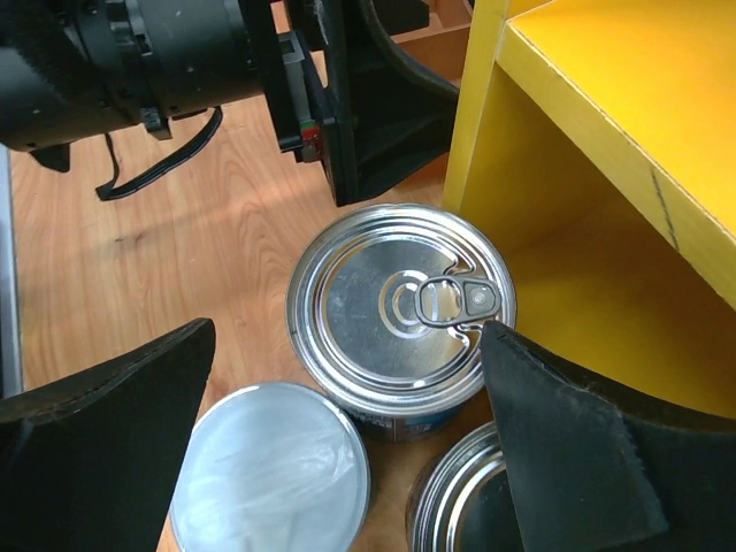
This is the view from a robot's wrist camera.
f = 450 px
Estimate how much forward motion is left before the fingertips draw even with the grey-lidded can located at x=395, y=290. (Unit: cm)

2.5 cm

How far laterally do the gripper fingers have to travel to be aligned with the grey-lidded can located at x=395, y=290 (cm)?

right by 1.8 cm

